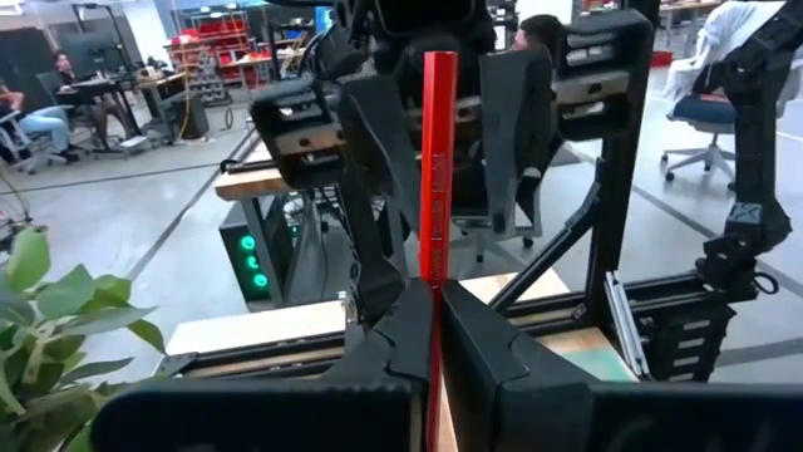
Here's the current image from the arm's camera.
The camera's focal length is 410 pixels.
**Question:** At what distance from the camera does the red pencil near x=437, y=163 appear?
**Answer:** Around 9.7 cm.

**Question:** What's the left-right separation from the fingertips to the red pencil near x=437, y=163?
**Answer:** Left by 0.2 cm.

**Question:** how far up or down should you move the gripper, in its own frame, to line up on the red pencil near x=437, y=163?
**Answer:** Up by 3.7 cm.

